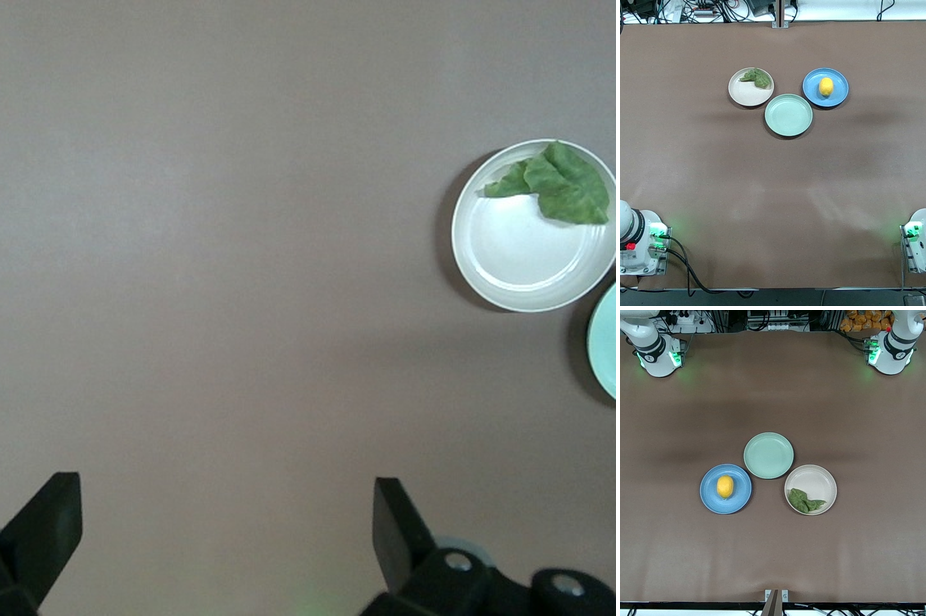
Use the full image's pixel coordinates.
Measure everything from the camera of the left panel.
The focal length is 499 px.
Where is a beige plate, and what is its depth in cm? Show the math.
Pixel: (512, 259)
Opposite edges: (480, 167), (595, 283)
Size in pixels = √((595 - 480)² + (283 - 167)²) = 163 px
True size ≈ 19.4 cm
Depth = focal length × true size / size in pixels = 499 × 19.4 / 163 = 59.4 cm
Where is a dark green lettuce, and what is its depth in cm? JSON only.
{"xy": [559, 188], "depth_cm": 55.3}
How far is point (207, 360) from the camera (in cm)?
63.1
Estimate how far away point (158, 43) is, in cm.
57.1
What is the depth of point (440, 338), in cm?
61.9
